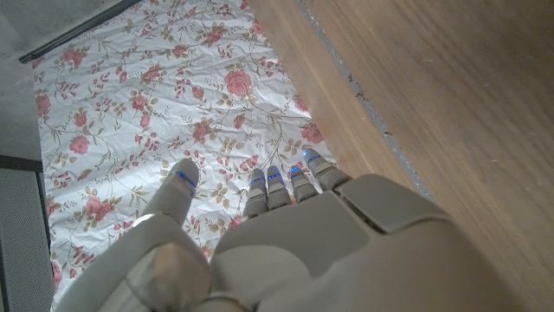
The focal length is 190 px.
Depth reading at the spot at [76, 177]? approximately 59.5 centimeters
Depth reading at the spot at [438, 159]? approximately 18.3 centimeters
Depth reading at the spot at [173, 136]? approximately 58.2 centimeters
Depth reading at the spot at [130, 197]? approximately 55.5 centimeters
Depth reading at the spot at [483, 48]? approximately 11.5 centimeters
